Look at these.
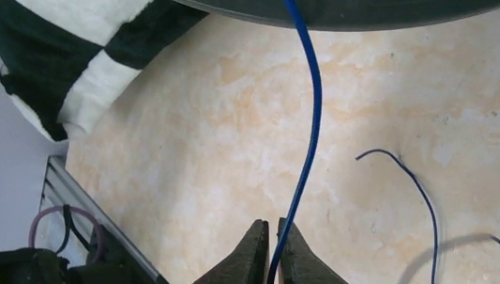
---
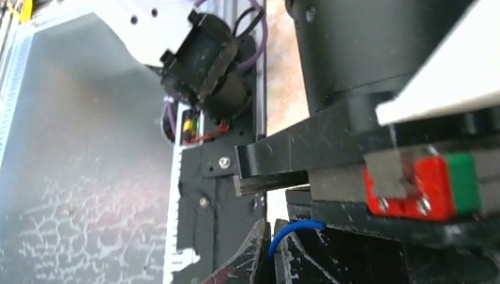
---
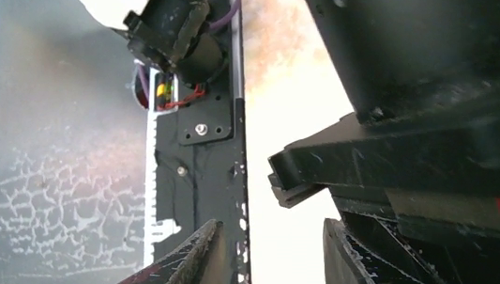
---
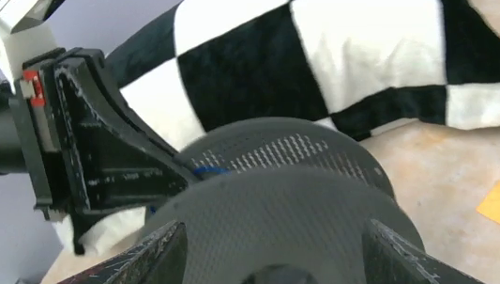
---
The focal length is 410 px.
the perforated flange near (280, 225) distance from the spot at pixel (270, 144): 6.9 centimetres
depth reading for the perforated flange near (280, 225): 22.8 centimetres
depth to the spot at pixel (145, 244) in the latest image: 11.7 centimetres
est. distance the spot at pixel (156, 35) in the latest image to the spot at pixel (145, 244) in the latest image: 49.2 centimetres
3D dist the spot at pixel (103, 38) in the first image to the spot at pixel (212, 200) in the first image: 18.1 centimetres
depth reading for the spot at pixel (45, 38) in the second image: 79.7 centimetres
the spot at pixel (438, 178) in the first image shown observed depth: 24.6 centimetres
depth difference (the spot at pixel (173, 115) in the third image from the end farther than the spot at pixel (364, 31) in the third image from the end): 49.1 centimetres
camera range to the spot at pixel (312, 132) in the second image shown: 8.1 centimetres
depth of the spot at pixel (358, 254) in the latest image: 24.0 centimetres
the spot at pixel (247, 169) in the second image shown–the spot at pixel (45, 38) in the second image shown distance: 79.4 centimetres
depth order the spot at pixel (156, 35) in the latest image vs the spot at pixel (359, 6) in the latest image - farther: the spot at pixel (156, 35) in the latest image
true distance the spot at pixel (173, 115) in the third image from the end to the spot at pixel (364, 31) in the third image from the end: 50.8 centimetres
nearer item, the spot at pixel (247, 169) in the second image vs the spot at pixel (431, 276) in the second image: the spot at pixel (431, 276) in the second image
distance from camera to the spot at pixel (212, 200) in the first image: 40.5 centimetres
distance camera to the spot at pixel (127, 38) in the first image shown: 37.9 centimetres
